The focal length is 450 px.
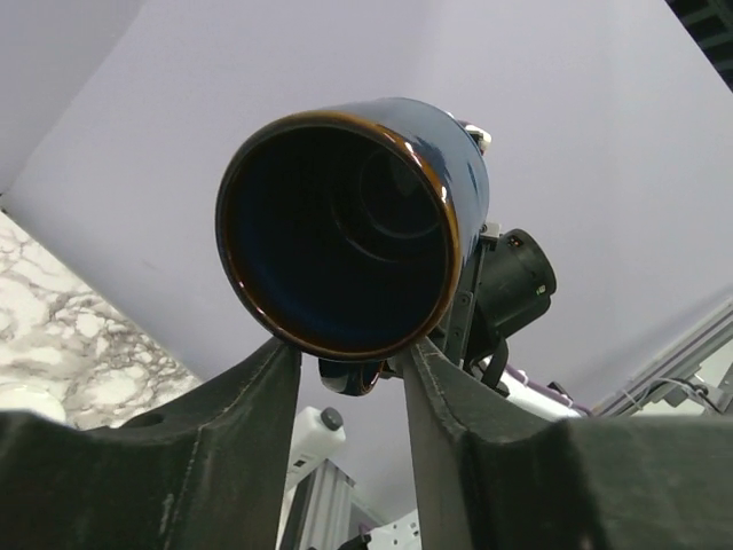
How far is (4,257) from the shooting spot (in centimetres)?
66.0

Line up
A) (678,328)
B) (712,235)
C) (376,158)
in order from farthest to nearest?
(678,328) → (712,235) → (376,158)

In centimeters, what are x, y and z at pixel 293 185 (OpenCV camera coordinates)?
(-2.2, -2.7, 12.8)

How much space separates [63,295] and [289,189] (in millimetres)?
732

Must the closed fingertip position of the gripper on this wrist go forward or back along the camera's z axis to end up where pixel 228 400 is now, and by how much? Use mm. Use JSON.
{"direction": "back", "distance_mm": 64}

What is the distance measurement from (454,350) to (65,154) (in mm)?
808

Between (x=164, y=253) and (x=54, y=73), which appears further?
(x=164, y=253)

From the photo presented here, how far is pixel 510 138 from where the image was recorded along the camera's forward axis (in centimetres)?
70.3

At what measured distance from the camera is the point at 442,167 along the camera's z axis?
0.315 ft

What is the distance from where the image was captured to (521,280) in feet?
1.010

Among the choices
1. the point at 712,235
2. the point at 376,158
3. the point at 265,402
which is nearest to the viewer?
the point at 265,402

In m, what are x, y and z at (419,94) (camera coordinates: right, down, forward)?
(0.078, -0.289, 0.695)

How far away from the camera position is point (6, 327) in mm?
580

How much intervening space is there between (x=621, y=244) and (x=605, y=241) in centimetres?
2.7

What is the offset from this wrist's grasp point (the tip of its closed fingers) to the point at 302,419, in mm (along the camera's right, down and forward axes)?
(-93, 189, 520)

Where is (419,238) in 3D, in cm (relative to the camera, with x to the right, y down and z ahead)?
(1.7, -1.4, 15.1)

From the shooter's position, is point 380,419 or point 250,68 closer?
point 250,68

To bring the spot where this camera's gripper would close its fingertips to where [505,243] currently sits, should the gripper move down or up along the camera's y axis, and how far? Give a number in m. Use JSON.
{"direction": "up", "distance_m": 0.045}

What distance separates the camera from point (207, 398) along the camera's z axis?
86 mm

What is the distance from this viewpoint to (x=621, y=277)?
752mm

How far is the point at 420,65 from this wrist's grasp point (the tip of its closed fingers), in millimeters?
644

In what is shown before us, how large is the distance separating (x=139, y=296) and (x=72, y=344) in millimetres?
183

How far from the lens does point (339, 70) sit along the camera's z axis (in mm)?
694

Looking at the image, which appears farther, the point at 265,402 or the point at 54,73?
the point at 54,73

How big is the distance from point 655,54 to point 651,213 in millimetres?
237

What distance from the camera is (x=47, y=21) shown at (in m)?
0.577

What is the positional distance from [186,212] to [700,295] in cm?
88.8
